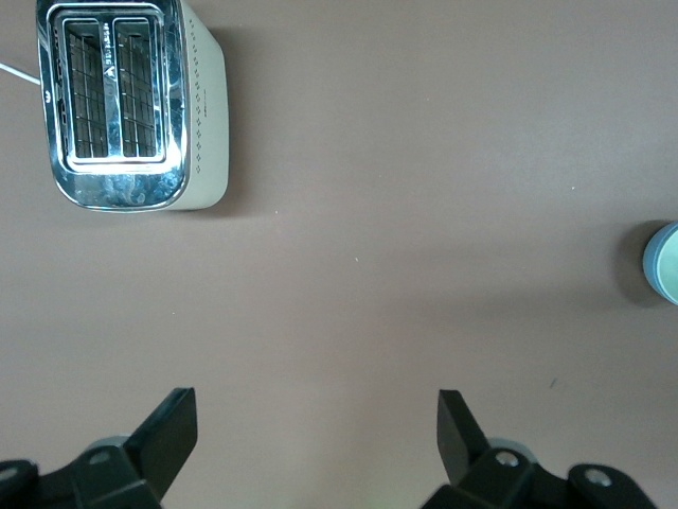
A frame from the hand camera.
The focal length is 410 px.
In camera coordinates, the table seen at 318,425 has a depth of 66.2 cm.
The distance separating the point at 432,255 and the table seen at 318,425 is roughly 32.9 cm.
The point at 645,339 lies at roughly 64.1 cm from the camera.
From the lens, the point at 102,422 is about 66.2 cm away.
